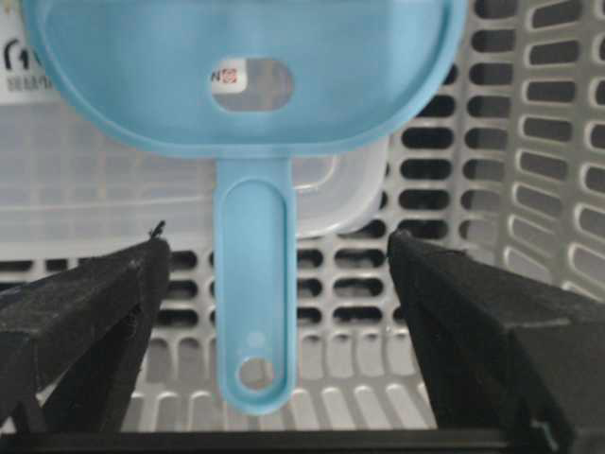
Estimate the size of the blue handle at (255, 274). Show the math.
Physical span ~ 8.1 cm
Endpoints: (253, 160), (258, 414)
Span in pixels = sqrt((258 - 253)**2 + (414 - 160)**2) = 254 px
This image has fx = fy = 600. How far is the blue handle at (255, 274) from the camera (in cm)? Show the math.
Distance from the camera = focal length * physical span / span in pixels = 600 * 8.1 / 254 = 19.1 cm
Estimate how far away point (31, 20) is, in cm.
16.9
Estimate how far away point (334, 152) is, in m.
0.182
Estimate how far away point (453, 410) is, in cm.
12.5
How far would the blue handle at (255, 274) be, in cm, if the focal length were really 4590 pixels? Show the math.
Distance from the camera = focal length * physical span / span in pixels = 4590 * 8.1 / 254 = 146.4 cm
